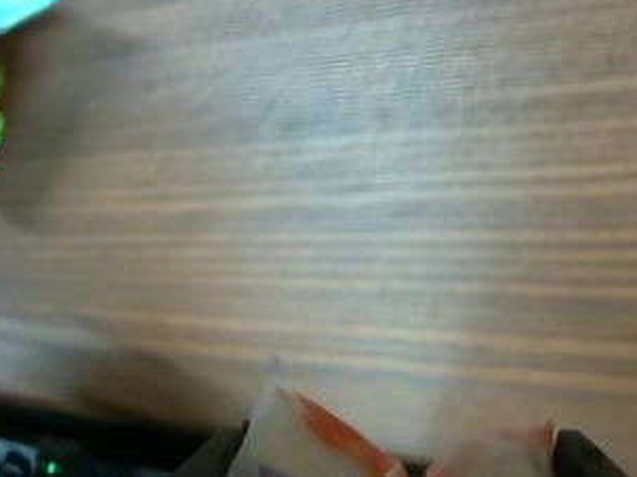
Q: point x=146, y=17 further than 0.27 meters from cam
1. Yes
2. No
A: 2
